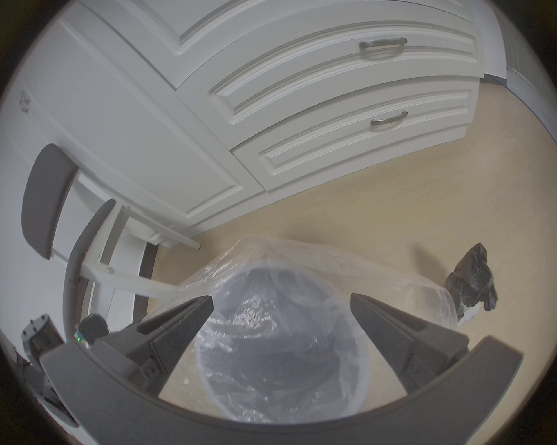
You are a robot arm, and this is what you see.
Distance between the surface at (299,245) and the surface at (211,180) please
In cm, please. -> 32.8 centimetres.
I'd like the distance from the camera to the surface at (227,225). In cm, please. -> 63.6 centimetres.
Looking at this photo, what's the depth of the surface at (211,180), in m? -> 0.422 metres.
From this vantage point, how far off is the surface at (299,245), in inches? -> 17.3 inches.
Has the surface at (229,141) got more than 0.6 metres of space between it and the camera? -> No.
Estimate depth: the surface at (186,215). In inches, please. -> 22.0 inches.
